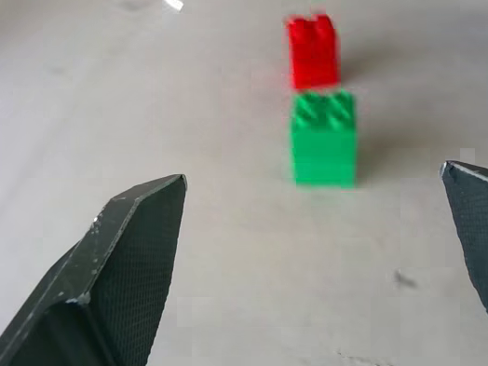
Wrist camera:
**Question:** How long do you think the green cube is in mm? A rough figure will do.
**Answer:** 45

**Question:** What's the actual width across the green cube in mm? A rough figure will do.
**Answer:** 30

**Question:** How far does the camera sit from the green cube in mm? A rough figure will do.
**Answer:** 174

